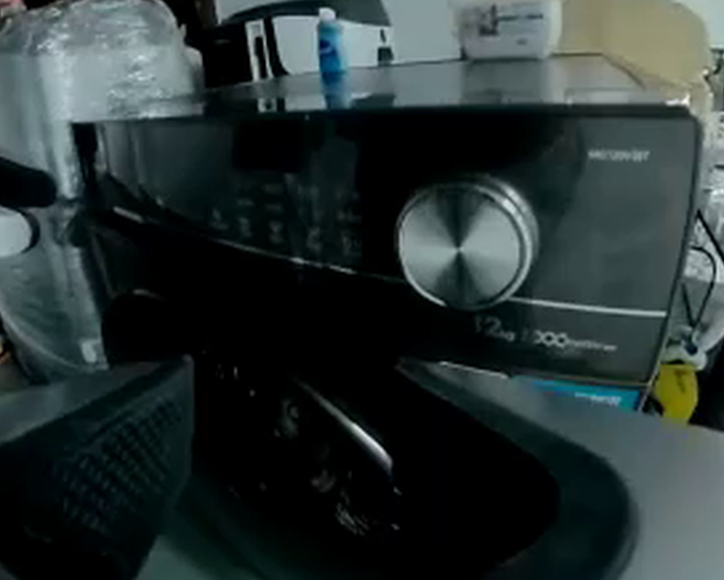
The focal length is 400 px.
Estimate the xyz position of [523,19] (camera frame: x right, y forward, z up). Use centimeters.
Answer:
(23.5, 45.5, 34.4)

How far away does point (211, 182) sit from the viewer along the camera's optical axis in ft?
0.874

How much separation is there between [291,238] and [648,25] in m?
0.962

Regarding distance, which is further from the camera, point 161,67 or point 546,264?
point 161,67

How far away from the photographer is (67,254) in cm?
70.3

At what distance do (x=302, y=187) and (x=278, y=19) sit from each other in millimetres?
1143

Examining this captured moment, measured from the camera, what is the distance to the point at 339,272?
0.246 meters

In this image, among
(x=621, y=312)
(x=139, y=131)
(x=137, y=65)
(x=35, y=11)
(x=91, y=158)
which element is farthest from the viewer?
(x=137, y=65)

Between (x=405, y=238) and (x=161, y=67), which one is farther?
(x=161, y=67)

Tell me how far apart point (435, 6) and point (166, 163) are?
145.6 centimetres

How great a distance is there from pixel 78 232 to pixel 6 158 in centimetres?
63.1

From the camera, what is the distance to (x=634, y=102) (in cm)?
14.8

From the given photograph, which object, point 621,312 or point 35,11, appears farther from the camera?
point 35,11

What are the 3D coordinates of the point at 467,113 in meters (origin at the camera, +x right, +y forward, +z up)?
(0.051, 0.173, 0.078)

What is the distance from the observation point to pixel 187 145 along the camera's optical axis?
262 millimetres

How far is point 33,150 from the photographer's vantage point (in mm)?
599

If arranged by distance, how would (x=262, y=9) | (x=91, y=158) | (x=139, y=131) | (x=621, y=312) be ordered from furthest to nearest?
(x=262, y=9), (x=91, y=158), (x=139, y=131), (x=621, y=312)

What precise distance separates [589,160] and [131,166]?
0.354m

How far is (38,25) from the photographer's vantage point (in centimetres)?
48.5

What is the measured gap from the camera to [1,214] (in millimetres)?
151

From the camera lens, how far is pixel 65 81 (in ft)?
1.852

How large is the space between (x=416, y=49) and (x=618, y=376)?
1547mm

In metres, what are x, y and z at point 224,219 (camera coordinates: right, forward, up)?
(-0.098, 0.277, 0.048)
